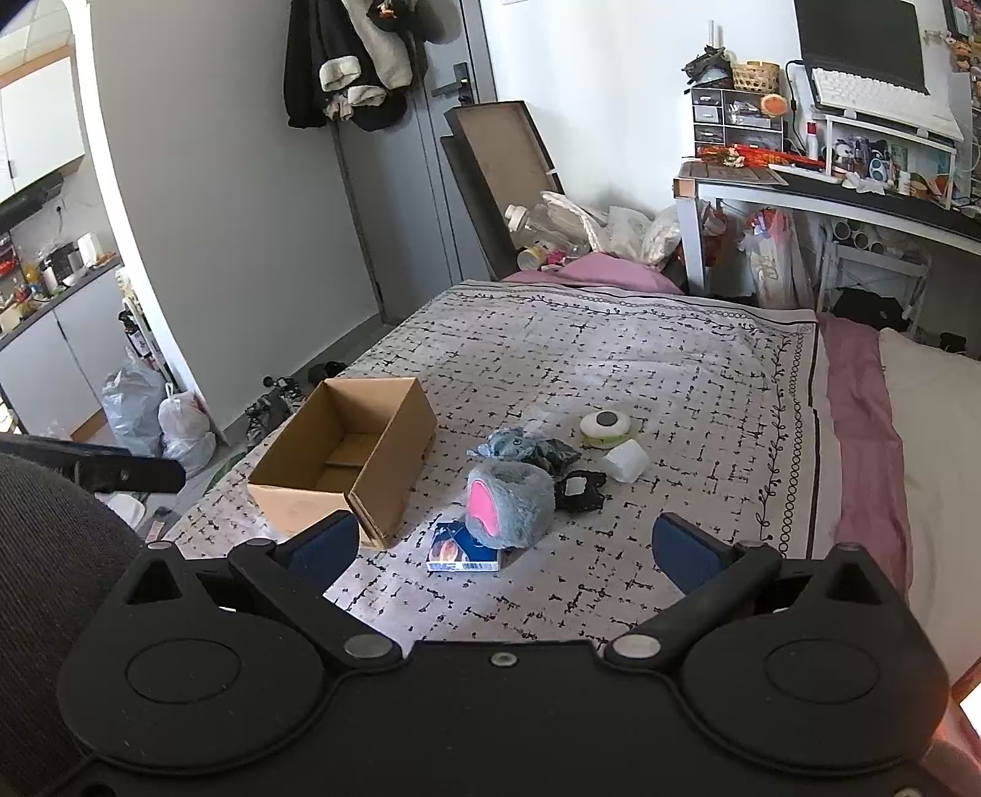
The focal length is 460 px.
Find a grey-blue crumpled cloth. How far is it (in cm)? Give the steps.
Position in the image: (512, 445)
Edge pixels: (487, 438), (575, 462)
Size in the image = √((575 - 487)² + (462 - 438)²) = 91 px
Actual size ≈ 10.2 cm
Distance = focal length · actual size / size in the image = 460 · 10.2 / 91 = 51.6 cm
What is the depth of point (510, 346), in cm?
78.0
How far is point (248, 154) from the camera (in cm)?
128.5
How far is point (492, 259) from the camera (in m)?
1.115
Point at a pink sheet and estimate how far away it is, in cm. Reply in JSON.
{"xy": [859, 405], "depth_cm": 48.5}
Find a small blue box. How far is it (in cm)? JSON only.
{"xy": [463, 549], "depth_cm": 42.6}
